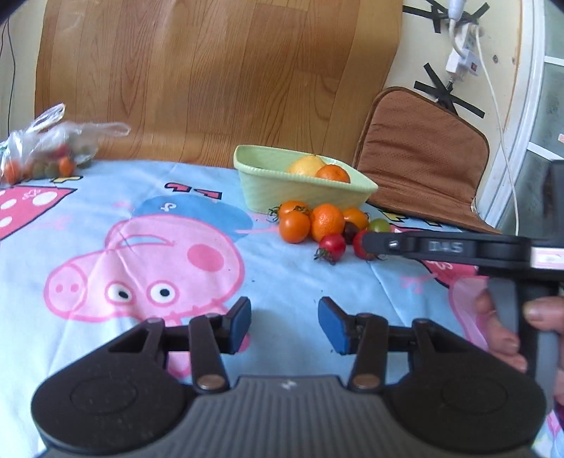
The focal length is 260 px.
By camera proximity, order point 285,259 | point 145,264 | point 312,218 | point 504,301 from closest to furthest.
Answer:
1. point 504,301
2. point 145,264
3. point 285,259
4. point 312,218

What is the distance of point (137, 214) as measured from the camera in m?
0.24

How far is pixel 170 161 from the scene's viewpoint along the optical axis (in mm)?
408

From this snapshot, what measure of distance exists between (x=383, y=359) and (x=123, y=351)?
0.267ft

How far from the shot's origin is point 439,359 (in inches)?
2.40

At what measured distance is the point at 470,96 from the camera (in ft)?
1.44

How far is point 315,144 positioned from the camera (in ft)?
1.59

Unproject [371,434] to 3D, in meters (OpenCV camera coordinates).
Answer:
(0.017, 0.040, 0.042)

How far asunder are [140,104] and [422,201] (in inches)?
23.10

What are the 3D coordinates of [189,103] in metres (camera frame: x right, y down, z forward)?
(-0.179, -0.253, 0.404)

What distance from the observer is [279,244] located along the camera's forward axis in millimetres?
243

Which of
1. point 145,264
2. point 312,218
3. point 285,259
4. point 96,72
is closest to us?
point 145,264

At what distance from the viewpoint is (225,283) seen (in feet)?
0.61

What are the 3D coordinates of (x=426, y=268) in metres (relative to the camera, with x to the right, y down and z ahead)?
(0.149, 0.029, 0.257)

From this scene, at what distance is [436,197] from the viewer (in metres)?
0.53

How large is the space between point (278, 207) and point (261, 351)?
6.87 inches

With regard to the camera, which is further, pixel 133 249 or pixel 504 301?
pixel 133 249

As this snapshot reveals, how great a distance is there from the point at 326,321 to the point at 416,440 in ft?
0.30

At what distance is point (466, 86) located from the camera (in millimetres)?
426

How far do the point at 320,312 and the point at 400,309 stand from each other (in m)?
0.09

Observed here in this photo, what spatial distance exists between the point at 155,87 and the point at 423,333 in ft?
1.71

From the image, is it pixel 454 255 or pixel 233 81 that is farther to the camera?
pixel 233 81
